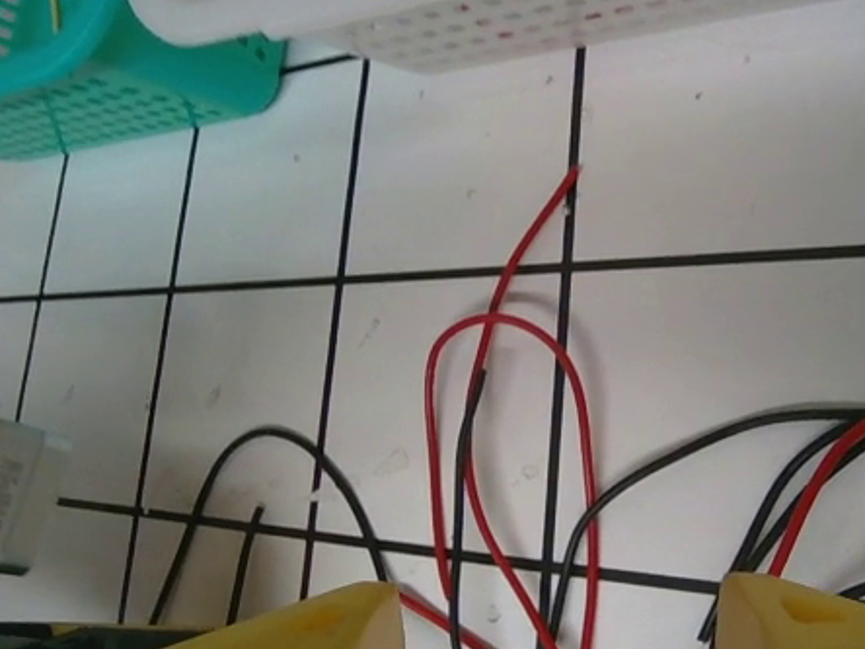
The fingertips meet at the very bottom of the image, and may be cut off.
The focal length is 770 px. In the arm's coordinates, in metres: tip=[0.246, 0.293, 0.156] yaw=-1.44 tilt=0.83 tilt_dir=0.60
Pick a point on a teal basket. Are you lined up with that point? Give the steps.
Teal basket: at (8, 86)
Where the gripper would land if lowered straight down: (779, 573)
Gap right in the image ≈ -0.215 m
Gap up in the image ≈ 0.158 m
Image right, in the arm's axes = (cos(yaw), sin(yaw)) = (cos(-1.44), sin(-1.44)) = (0.130, -0.991)
Image up, in the arm's axes = (-sin(yaw), cos(yaw)) = (0.991, 0.130)
Move = gap right × image right + gap up × image up = -0.215 × (0.130, -0.991) + 0.158 × (0.991, 0.130) = (0.129, 0.234) m
Goal = tip + move = (0.246, 0.293) + (0.129, 0.234) = (0.375, 0.527) m
Length of the move = √(0.129² + 0.234²) = 0.267 m
Lined up (within 0.02 m)? 0.267 ≥ 0.02, so no
